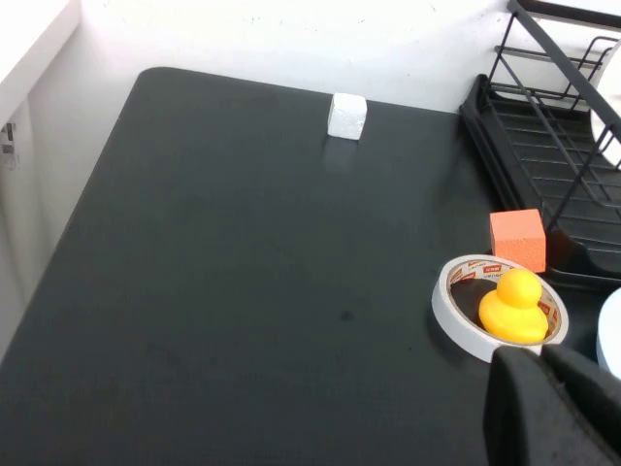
Depth-wise, which is further back, point [435, 248] or point [604, 451]?
Answer: point [435, 248]
Depth-wise, which is further back, point [508, 404] or point [266, 408]?
Answer: point [266, 408]
Depth-wise, which is further back, point [133, 323] or point [128, 23]?
Answer: point [128, 23]
For this image, determine the depth of point [70, 361].
Answer: 355 mm
Kindly provide the distance between point [70, 361] and point [133, 323].
Answer: 45 mm
